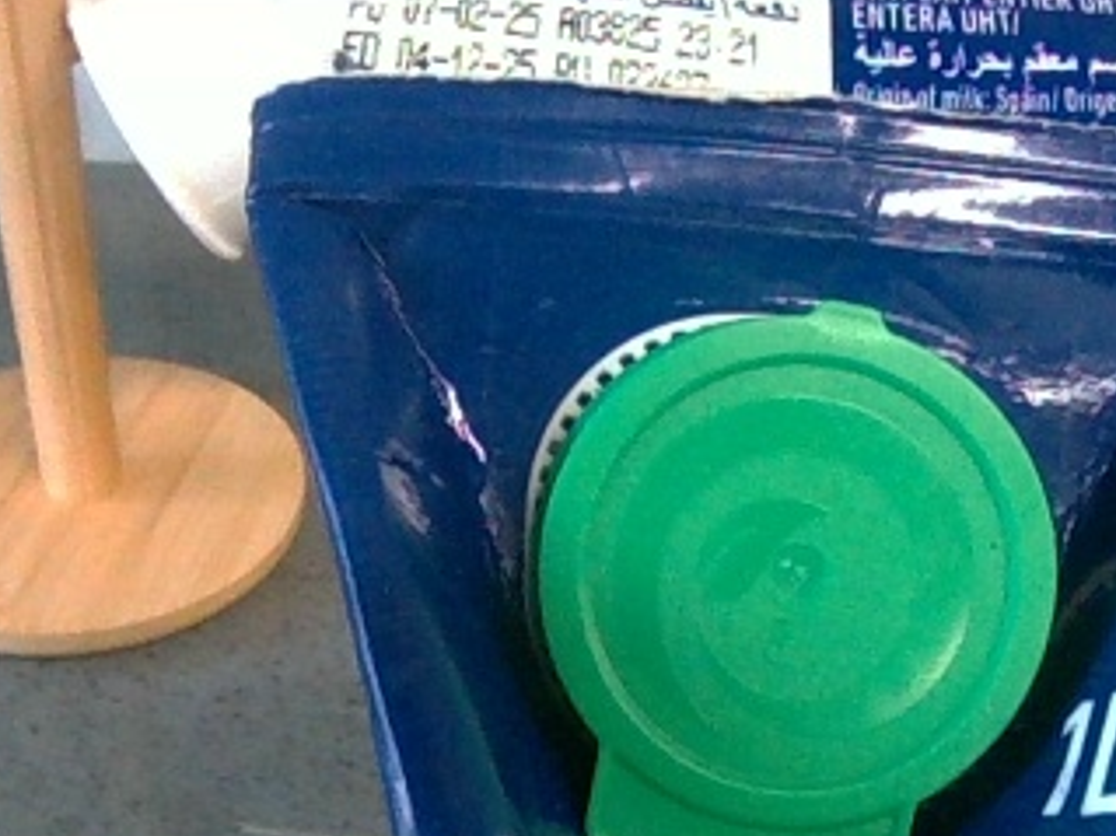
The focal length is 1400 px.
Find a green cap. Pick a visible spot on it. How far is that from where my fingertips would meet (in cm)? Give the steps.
Where the fingertips would meet: at (692, 806), depth ≈ 10.2 cm
Green cap: at (792, 589), depth ≈ 7.7 cm
Forward = object depth - fingertip depth = 7.7 - 10.2 = -2.5 cm
Right of the fingertips ≈ 0.3 cm
Down from the fingertips ≈ -1.7 cm
Total distance = √(forward² + right² + down²) = √((-2.5)² + 0.3² + (-1.7)²) = 3.0 cm
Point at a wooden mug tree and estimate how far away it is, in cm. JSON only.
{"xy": [64, 404], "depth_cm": 37.6}
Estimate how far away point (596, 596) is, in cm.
7.8
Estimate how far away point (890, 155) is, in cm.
8.6
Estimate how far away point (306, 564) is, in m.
0.405
